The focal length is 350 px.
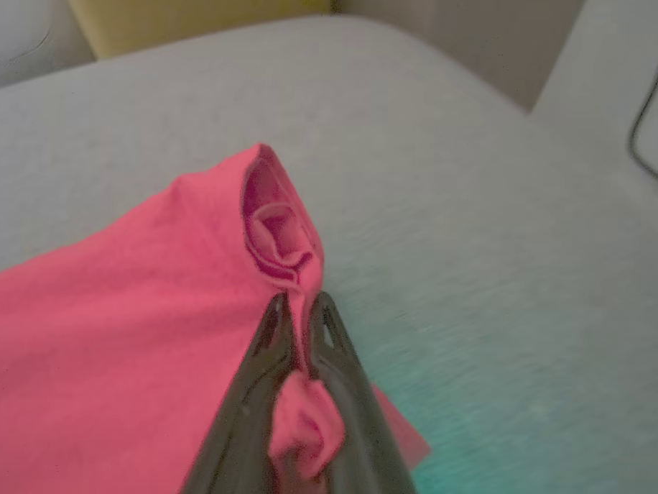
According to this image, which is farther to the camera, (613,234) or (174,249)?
(613,234)

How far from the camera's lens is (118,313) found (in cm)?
12.6

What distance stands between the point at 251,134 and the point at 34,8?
20.64 inches

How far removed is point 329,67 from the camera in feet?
0.929

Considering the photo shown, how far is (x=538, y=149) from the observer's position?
22.1 cm

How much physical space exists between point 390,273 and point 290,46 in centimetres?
24.1

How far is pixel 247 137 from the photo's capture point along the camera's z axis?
215 mm

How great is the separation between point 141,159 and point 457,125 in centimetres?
19.3

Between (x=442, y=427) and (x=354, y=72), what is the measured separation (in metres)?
0.250

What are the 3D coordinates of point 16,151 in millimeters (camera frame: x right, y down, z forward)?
(-193, -60, 204)

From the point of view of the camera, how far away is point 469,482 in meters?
0.110

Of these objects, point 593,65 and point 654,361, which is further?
point 593,65

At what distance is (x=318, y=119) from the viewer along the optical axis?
9.17 inches

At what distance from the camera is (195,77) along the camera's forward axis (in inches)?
10.55

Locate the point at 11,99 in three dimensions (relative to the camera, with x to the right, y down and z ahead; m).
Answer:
(-0.240, -0.113, 0.250)

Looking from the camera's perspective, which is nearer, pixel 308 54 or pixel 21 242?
pixel 21 242

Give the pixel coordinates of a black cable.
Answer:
(633,140)

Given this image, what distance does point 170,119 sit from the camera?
228mm
